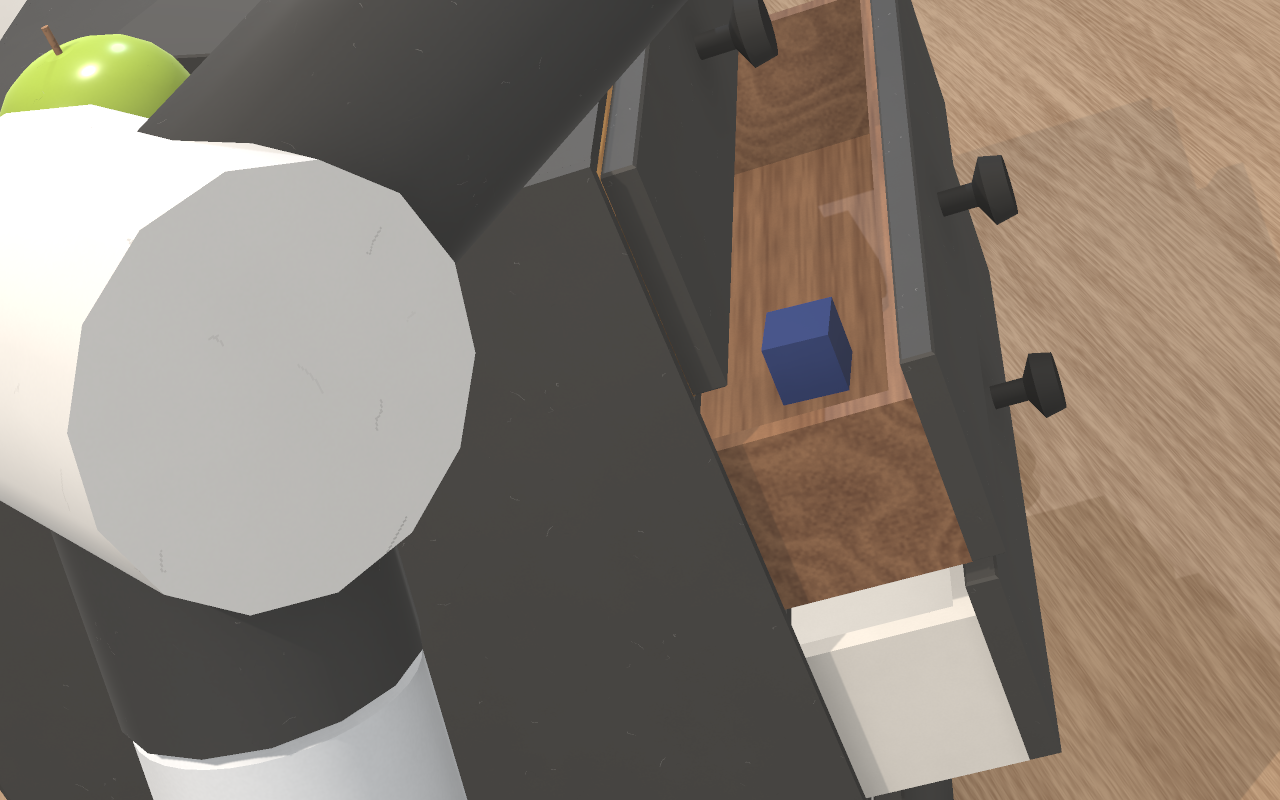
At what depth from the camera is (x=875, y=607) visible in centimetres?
93.2

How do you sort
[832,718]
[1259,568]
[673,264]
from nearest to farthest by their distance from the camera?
[673,264] < [832,718] < [1259,568]

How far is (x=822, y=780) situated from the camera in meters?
0.831

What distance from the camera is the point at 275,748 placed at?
0.415m

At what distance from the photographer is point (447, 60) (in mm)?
404

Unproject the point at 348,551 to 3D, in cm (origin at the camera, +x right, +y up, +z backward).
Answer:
(-5.1, -2.7, -39.9)

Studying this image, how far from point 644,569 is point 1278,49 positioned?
779 millimetres

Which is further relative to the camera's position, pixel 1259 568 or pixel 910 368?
pixel 1259 568

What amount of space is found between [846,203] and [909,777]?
0.287 m

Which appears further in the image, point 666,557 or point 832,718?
point 832,718

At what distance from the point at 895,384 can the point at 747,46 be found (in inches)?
6.43

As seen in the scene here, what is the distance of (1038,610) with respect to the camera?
0.887 m

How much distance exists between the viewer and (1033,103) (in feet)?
4.767

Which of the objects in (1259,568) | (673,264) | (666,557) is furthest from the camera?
(1259,568)

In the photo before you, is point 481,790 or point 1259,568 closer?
point 481,790

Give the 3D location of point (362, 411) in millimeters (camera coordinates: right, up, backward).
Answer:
(-48, -2, -394)

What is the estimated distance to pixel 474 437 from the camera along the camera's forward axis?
75.2cm

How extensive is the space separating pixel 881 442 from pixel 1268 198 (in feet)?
1.934

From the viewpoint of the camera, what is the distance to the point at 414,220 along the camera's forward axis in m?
0.393

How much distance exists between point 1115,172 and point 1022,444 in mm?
258

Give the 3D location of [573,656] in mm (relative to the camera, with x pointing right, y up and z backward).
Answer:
(-24, -91, -803)

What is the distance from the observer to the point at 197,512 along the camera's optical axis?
37.8 centimetres

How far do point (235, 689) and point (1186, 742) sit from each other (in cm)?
63.1
